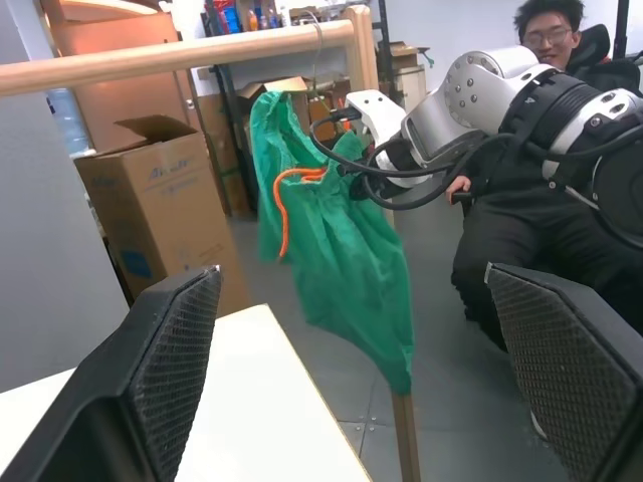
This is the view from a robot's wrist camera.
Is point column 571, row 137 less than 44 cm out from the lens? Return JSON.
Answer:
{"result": true}
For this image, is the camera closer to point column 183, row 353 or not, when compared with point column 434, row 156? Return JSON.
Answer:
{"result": true}
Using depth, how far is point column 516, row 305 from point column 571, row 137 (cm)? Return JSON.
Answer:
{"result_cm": 21.7}
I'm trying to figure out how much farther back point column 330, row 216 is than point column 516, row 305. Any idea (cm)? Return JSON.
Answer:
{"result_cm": 32.1}
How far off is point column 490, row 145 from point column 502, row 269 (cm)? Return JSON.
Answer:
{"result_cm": 22.4}
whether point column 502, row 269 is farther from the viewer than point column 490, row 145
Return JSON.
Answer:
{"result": false}
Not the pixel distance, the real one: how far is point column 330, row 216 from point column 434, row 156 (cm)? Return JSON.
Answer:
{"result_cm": 13.1}
